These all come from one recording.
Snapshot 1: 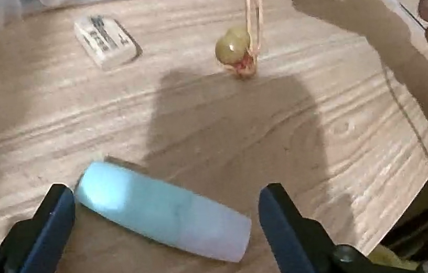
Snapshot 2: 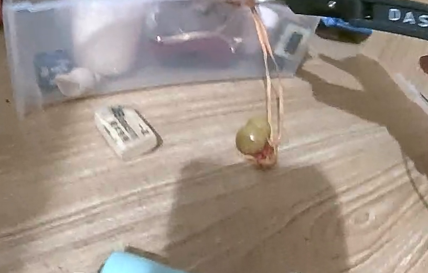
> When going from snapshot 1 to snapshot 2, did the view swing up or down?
Up.
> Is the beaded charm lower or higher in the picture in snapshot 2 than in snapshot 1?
Lower.
